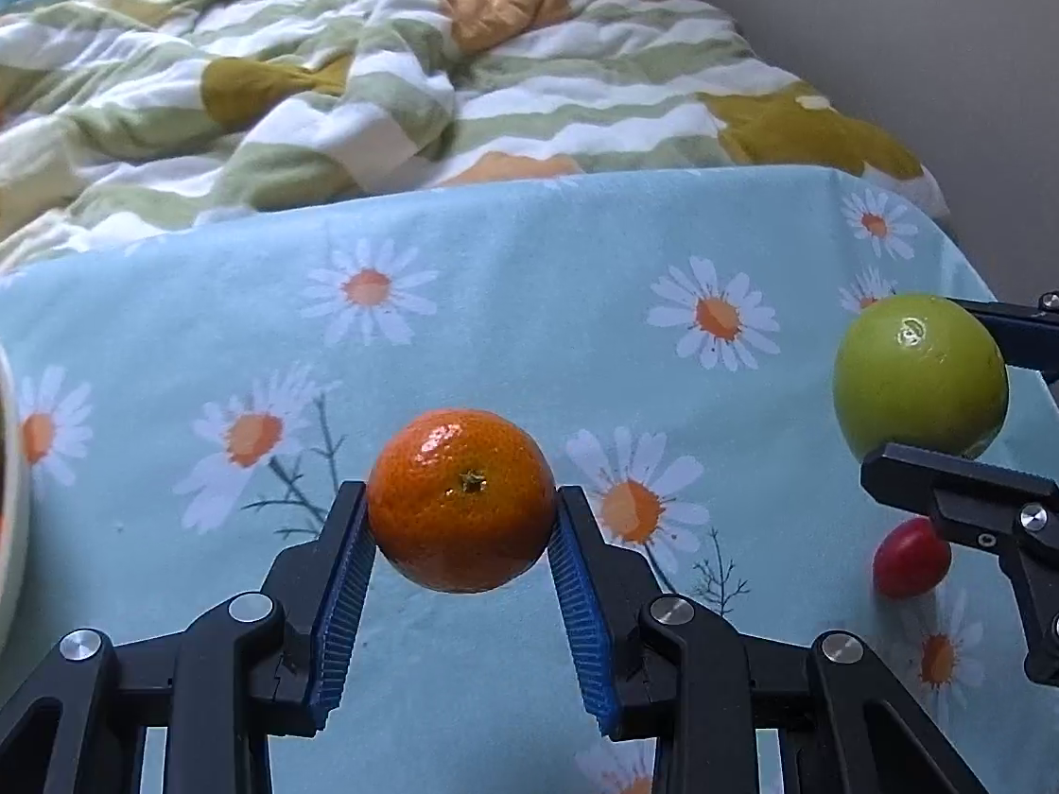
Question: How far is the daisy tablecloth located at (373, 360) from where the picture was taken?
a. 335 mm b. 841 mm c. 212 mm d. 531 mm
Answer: c

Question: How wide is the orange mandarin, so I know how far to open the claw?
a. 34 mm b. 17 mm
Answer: a

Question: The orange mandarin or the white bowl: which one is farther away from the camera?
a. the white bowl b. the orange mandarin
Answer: a

